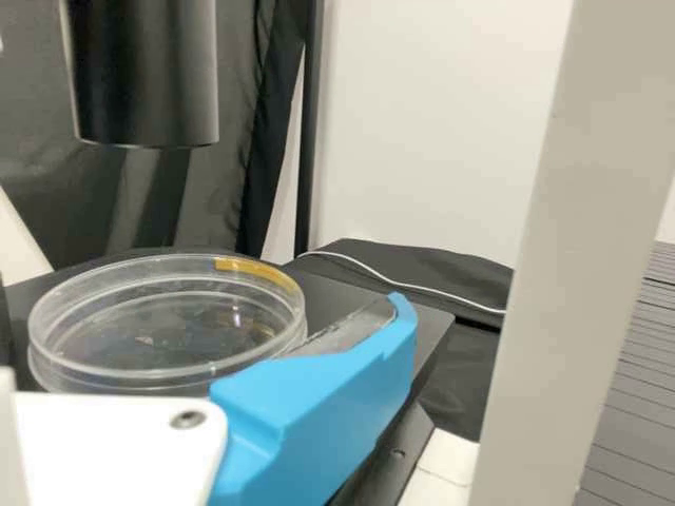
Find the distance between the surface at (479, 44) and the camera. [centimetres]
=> 84.1
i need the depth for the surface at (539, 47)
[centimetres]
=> 79.4
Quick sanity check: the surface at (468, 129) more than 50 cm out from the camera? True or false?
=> True.
